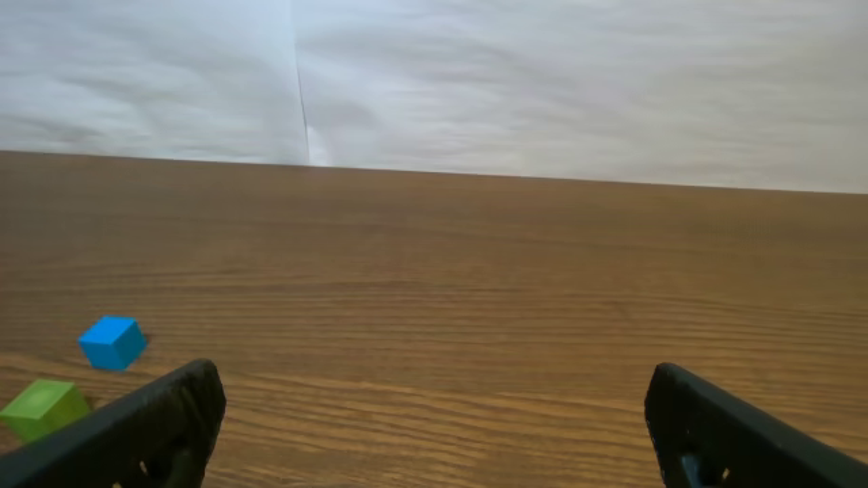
Query: Shifting the gripper to the camera's left: is that moving closer to the small blue cube @ column 113, row 343?
[A] no
[B] yes
Result: B
Query: Suppose two grippers wait at opposite side edges of the image. Which one, right or left, has the longer reach to the small blue cube @ column 113, row 343?
[A] right
[B] left
Result: A
